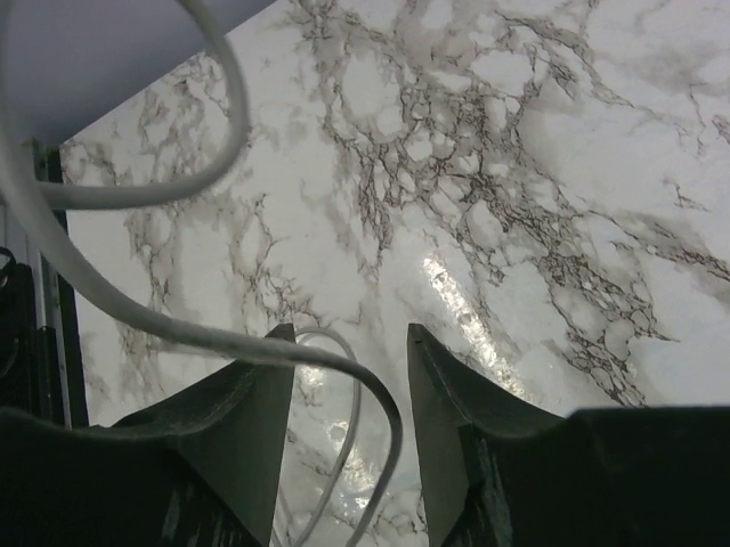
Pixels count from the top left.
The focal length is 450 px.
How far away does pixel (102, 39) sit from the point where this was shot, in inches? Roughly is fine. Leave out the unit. 20
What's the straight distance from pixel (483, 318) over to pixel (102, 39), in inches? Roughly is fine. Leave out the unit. 21
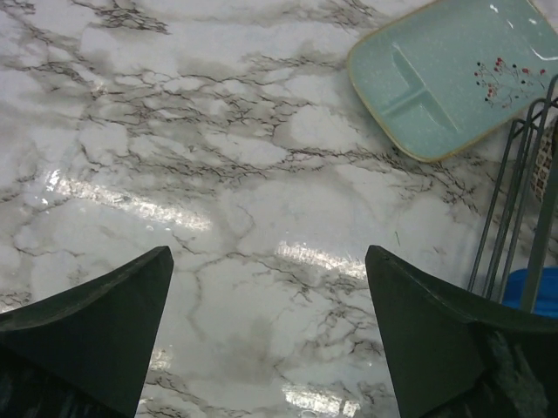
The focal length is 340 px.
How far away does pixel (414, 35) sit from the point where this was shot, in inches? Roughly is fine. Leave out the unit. 13
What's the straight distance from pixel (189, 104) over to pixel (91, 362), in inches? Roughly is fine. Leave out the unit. 10
